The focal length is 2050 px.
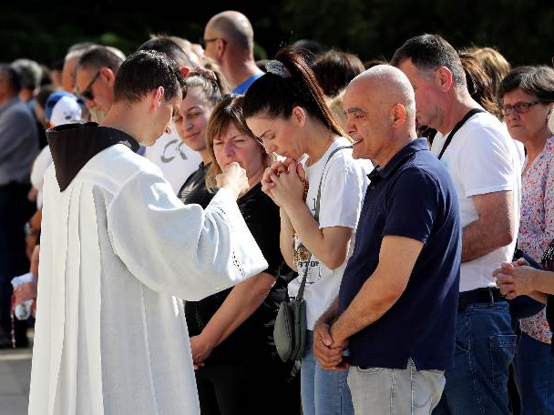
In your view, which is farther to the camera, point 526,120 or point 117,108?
point 526,120

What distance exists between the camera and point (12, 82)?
19.0 m

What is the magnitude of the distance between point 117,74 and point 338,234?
1013 mm

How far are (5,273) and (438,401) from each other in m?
11.4

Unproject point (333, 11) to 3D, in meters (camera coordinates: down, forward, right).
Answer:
(-3.14, 32.82, 0.91)

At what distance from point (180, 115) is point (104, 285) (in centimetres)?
345

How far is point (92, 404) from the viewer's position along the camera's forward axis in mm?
6874

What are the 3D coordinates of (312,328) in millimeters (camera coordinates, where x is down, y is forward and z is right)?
(462, 7849, 134)

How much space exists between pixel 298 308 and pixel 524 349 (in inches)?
86.9

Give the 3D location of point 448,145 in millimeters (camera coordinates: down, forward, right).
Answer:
(-259, 8528, 714)

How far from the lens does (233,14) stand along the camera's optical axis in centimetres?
1366

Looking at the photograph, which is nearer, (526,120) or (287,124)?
(287,124)

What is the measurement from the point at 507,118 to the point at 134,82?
3.39m

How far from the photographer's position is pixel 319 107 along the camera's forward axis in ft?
26.4

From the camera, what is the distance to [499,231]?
813 centimetres

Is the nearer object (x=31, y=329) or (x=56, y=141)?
(x=56, y=141)

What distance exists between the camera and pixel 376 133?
7.22 metres

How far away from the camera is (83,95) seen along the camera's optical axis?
12.6 metres

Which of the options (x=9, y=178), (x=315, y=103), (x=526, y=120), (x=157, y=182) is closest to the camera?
(x=157, y=182)

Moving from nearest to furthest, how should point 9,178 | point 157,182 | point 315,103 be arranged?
point 157,182
point 315,103
point 9,178

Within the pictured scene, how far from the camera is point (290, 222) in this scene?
26.5 feet

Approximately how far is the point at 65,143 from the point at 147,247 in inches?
22.3

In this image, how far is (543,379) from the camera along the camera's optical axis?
9636 millimetres
